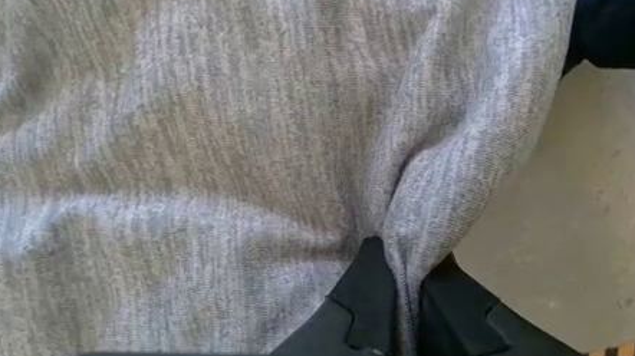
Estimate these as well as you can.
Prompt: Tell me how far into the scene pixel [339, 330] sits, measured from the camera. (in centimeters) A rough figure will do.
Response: 6 centimeters

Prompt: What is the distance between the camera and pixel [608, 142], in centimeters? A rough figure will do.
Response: 79 centimeters

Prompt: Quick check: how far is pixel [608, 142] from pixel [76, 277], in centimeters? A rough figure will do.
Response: 89 centimeters

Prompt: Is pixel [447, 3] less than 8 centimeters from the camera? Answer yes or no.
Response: No

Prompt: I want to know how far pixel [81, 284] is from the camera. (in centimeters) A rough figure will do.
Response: 13 centimeters

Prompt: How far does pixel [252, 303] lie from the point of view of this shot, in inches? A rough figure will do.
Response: 5 inches

